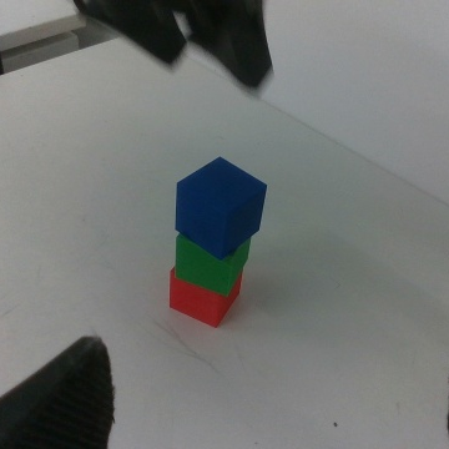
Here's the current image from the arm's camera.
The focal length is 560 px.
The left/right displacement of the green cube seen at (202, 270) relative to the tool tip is 2 inches left.
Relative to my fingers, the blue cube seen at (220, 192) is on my left.
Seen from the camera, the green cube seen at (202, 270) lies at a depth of 19 inches.
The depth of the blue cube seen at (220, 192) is 17 inches.
